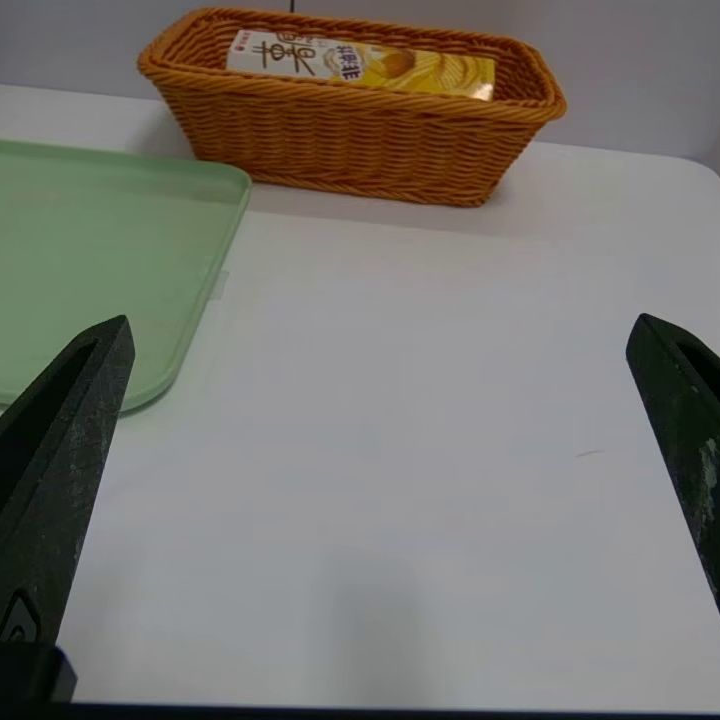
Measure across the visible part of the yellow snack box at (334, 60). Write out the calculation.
Real size ≈ 20.6 cm
Edges: (230, 48), (493, 80)
Size in the image = √((493 − 230)² + (80 − 48)²) = 265 px
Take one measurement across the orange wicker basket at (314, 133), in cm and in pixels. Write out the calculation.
Real size ≈ 25.7 cm
Edges: (158, 88), (541, 127)
Size in the image = √((541 − 158)² + (127 − 88)²) = 385 px
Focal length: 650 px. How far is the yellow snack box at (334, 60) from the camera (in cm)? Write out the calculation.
Distance from the camera = focal length × real size ÷ size in the image = 650 × 20.6 ÷ 265 = 50.5 cm
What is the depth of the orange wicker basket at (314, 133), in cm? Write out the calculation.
Distance from the camera = focal length × real size ÷ size in the image = 650 × 25.7 ÷ 385 = 43.4 cm
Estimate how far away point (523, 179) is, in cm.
54.2
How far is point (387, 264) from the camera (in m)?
0.420
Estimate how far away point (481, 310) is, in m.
0.390
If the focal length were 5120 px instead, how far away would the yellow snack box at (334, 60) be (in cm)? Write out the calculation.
Distance from the camera = focal length × real size ÷ size in the image = 5120 × 20.6 ÷ 265 = 398.0 cm
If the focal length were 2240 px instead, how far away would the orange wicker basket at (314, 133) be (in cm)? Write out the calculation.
Distance from the camera = focal length × real size ÷ size in the image = 2240 × 25.7 ÷ 385 = 149.5 cm
